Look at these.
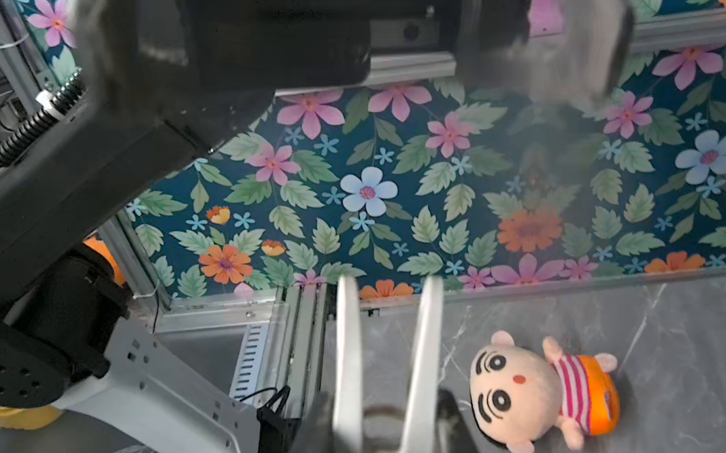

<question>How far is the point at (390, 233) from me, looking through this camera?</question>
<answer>754 mm from the camera.</answer>
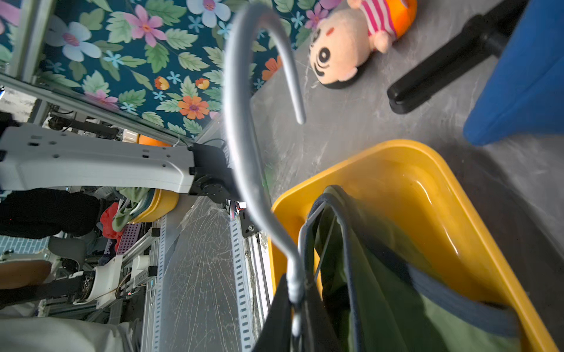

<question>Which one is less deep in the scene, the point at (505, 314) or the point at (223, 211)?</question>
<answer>The point at (505, 314), by the look of it.</answer>
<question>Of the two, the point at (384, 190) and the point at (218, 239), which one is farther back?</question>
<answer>The point at (218, 239) is deeper.</answer>
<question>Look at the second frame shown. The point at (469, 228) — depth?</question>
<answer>178 mm, roughly.</answer>
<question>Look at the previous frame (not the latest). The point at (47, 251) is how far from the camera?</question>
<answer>It's 269 mm away.</answer>
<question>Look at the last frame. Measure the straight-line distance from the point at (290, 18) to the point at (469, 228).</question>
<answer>Approximately 550 mm.</answer>
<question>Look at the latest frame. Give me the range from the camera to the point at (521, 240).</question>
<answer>It's roughly 195 mm from the lens.</answer>
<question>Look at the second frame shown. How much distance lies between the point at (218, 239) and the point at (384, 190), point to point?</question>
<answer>That's roughly 400 mm.</answer>
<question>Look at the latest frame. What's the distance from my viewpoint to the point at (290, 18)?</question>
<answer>Looks like 502 mm.</answer>
